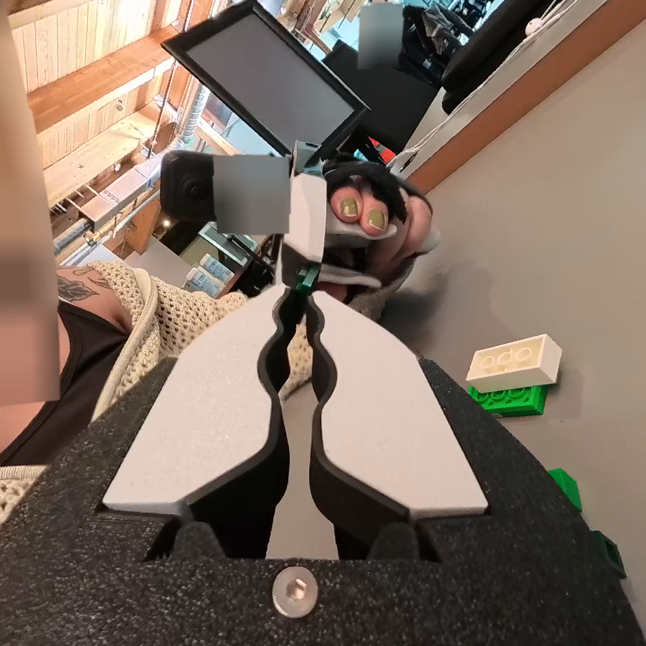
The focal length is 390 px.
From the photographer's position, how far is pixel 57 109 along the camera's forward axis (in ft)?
12.811

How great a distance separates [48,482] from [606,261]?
0.692 ft

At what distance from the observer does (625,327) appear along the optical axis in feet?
0.484

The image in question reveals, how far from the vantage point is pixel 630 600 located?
9.7 cm

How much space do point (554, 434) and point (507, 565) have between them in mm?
99

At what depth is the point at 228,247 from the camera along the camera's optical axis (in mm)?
2116

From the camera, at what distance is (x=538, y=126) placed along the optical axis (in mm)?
342

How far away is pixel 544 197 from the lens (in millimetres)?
255

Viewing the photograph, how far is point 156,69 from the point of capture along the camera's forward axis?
4777 mm

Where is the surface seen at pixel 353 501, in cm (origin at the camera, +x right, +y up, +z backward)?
(0.5, -3.1, -6.9)

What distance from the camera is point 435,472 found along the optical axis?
0.230 ft

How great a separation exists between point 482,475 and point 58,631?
2.55 inches

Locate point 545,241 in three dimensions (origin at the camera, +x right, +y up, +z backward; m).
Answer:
(0.120, 0.045, -0.221)

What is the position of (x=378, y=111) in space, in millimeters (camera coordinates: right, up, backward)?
(146, 575, -1071)

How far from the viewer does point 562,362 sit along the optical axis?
0.523 ft
